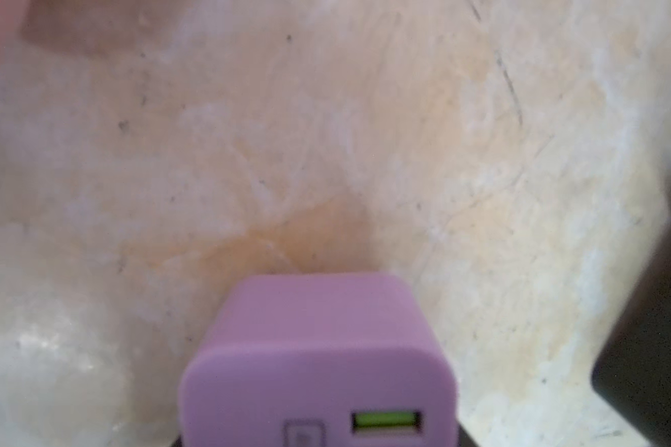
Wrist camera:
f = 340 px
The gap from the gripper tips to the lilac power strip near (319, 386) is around 4 centimeters.
